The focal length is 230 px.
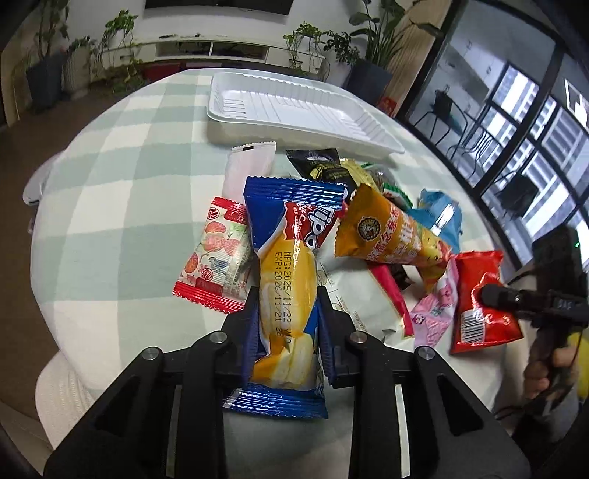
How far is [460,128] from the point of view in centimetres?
212.0

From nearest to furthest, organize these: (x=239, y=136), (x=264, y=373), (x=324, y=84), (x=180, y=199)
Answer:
(x=264, y=373)
(x=180, y=199)
(x=239, y=136)
(x=324, y=84)

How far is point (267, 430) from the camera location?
0.087 metres

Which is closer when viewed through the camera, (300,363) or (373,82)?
(300,363)

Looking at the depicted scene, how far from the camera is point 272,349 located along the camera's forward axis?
9.0cm

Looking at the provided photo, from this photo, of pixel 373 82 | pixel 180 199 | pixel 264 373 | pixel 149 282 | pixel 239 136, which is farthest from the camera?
pixel 373 82

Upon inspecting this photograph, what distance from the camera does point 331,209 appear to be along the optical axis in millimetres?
120

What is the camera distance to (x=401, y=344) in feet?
0.368

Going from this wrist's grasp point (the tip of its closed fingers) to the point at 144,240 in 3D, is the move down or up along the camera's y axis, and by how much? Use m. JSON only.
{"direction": "up", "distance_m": 0.032}

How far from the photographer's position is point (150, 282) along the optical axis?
116mm

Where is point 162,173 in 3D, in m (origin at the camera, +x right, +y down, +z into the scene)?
(-0.112, -0.056, 0.173)

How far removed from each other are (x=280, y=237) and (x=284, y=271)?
0.019m

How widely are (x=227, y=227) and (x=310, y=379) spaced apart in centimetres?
10.0

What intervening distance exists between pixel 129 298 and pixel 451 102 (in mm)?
3485

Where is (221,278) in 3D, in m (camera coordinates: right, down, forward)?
(-0.039, 0.024, 0.127)

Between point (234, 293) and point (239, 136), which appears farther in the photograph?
point (239, 136)

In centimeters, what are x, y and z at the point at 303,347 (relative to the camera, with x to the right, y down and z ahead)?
(0.6, 4.8, 9.0)

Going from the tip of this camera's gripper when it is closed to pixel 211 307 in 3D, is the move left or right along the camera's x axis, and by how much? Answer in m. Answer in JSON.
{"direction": "left", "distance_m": 0.045}

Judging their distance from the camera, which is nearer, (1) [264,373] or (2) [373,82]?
(1) [264,373]

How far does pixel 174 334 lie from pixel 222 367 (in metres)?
0.059

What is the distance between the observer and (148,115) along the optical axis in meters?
0.227

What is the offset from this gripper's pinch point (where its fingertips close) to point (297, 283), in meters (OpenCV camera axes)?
(0.004, -0.014, -0.031)

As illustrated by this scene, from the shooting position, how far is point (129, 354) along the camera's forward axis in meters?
0.087

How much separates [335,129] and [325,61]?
221.0 cm

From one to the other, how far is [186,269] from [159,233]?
3.5 centimetres

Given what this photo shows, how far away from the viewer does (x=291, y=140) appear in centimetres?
24.3

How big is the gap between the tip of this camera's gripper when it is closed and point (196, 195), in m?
0.106
